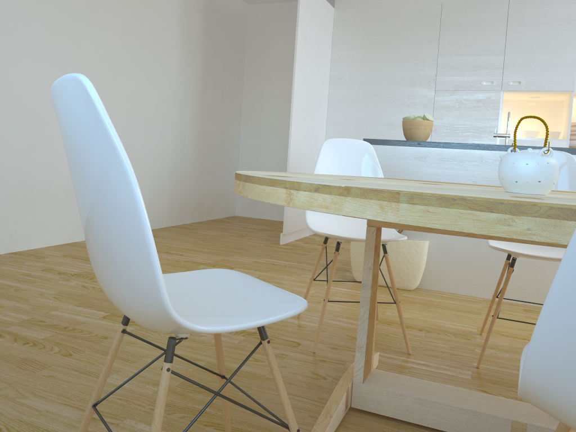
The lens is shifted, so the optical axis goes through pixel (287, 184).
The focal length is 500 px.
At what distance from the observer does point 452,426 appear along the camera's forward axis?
1449 millimetres

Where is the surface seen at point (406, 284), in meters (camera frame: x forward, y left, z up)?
(3.13, -0.74, -0.63)

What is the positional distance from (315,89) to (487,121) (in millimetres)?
1672

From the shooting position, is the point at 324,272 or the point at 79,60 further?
the point at 79,60

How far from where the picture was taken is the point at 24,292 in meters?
2.57

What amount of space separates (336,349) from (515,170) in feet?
3.71

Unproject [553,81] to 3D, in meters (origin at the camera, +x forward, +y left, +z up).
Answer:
(4.50, -2.40, 0.93)

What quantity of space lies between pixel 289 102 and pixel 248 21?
3.92ft

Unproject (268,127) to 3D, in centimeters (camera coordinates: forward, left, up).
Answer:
(627, 24, 72)

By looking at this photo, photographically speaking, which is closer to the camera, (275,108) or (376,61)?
(376,61)

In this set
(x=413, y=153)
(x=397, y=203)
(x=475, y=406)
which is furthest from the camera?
(x=413, y=153)

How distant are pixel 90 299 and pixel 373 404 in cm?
162

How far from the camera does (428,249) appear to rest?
3205 millimetres

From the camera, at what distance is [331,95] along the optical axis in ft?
17.4

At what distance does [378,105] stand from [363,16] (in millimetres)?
940

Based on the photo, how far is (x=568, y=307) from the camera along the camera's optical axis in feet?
1.86

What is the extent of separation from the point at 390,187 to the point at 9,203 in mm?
3116

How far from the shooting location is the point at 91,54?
4.01 meters

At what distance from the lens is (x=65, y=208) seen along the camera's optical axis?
153 inches

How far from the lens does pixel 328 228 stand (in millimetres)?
2346

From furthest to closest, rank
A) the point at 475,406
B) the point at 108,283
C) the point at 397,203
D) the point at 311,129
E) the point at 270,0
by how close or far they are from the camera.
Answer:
1. the point at 270,0
2. the point at 311,129
3. the point at 475,406
4. the point at 397,203
5. the point at 108,283

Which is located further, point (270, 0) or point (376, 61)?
point (270, 0)

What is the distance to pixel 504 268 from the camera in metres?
2.25
